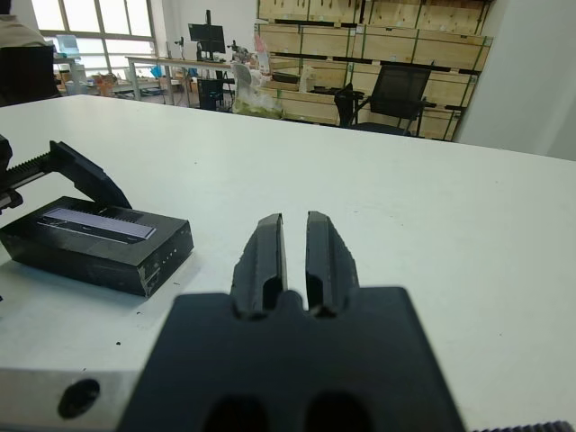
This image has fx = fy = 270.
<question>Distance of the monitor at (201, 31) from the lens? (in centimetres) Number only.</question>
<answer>325</answer>
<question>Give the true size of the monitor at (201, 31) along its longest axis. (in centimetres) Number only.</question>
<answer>42</answer>
